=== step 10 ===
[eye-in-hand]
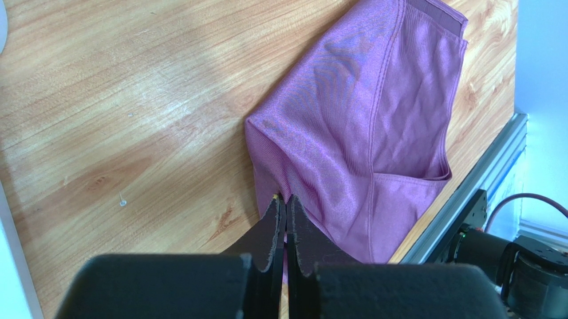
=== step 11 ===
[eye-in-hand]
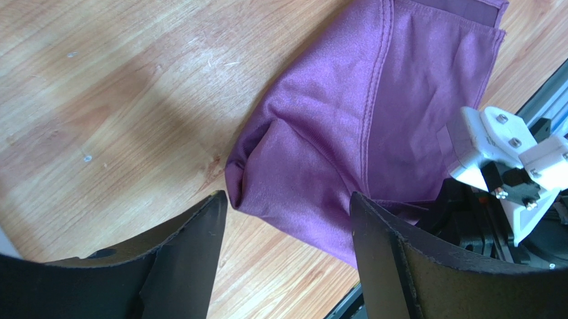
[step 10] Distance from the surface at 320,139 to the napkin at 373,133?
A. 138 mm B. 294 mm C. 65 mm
C
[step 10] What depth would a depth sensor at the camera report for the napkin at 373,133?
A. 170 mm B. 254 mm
B
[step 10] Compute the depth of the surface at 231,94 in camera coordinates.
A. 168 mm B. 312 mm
A
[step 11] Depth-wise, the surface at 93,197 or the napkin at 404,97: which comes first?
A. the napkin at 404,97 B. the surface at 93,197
B
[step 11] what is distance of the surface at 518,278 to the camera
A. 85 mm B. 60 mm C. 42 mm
C
